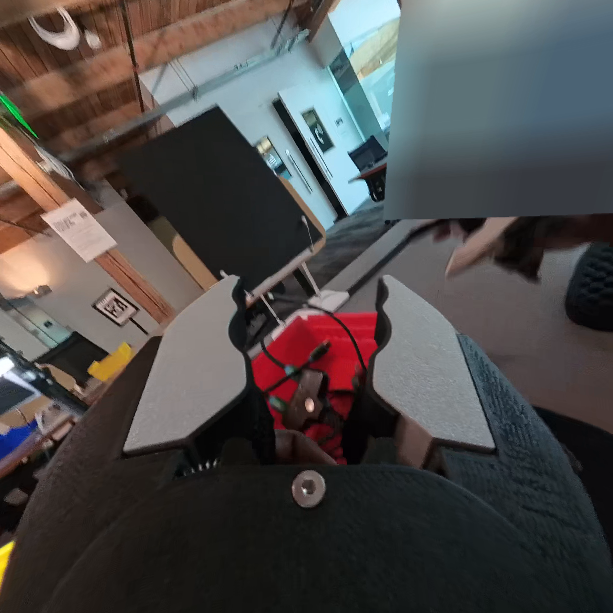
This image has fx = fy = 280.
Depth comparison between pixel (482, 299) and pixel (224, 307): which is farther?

Pixel (482, 299)

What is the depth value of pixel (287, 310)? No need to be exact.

2.6 m

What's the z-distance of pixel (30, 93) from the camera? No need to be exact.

3.0 m

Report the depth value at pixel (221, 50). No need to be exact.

4.3 m

